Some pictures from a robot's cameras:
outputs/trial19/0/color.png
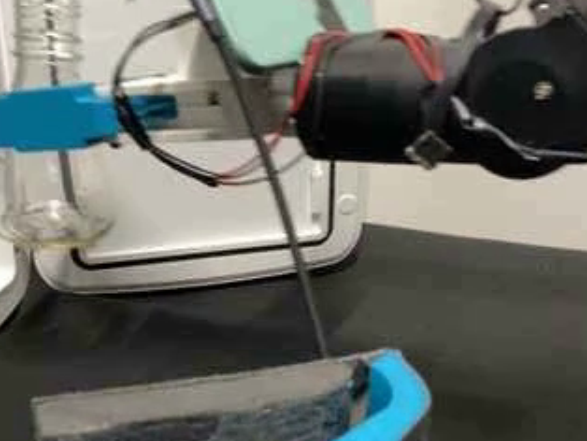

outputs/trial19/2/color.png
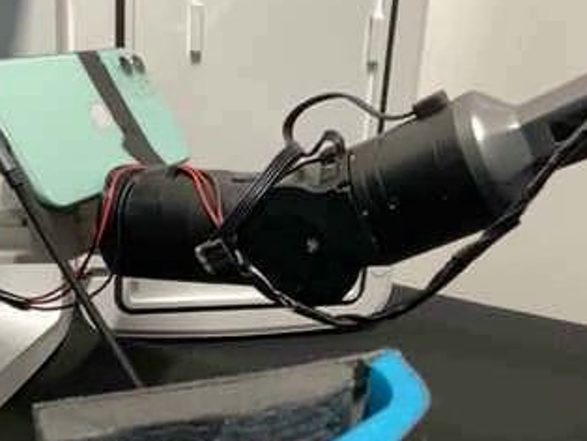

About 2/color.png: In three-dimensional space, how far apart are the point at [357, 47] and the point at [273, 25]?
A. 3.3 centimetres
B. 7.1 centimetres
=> B
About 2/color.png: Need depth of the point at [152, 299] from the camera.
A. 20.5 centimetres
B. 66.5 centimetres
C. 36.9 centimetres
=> B
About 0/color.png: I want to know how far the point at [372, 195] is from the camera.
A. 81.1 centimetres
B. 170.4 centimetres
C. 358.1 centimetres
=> A
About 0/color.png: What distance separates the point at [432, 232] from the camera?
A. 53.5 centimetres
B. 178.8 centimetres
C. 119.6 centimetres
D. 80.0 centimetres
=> D
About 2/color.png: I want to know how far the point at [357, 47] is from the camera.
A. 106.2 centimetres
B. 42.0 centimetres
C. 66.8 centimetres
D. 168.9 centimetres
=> C
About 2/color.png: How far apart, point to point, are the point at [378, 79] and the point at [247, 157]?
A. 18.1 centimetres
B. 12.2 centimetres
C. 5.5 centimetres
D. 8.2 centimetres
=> B
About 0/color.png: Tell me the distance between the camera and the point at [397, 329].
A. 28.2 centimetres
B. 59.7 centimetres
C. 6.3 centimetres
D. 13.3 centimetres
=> B
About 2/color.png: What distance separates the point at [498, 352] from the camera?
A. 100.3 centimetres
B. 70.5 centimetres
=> B
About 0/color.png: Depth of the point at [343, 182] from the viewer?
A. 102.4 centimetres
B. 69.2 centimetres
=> B
